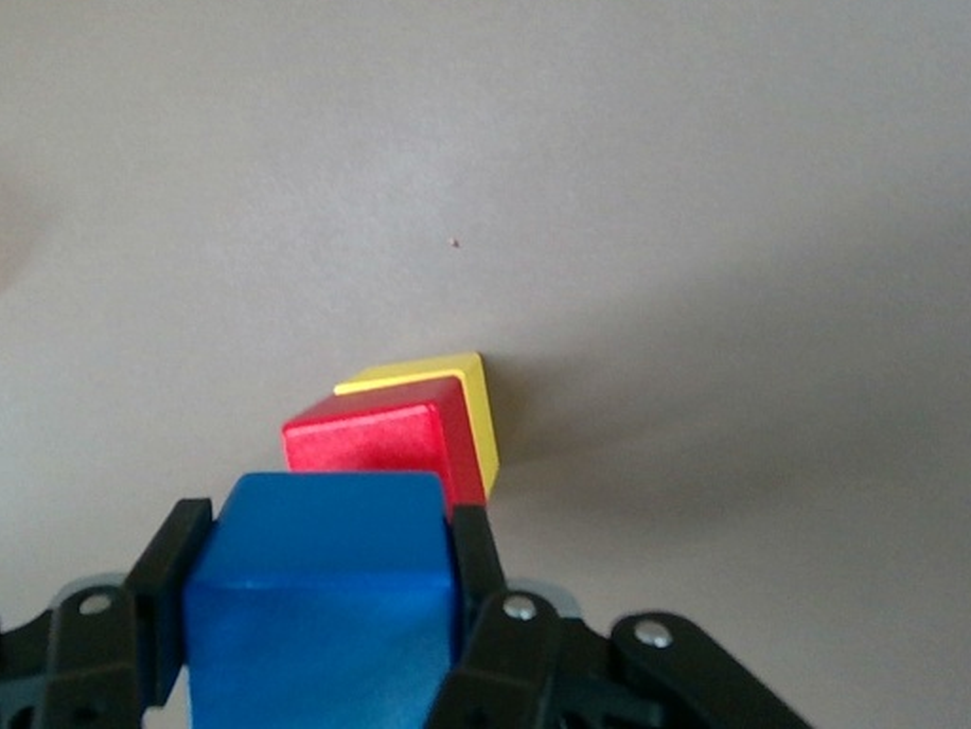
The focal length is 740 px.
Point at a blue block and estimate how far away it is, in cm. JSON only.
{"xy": [322, 601], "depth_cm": 12.7}
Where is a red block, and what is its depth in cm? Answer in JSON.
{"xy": [402, 426], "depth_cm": 19.9}
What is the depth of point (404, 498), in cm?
15.7
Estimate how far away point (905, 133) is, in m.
0.263
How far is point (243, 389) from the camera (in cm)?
33.0
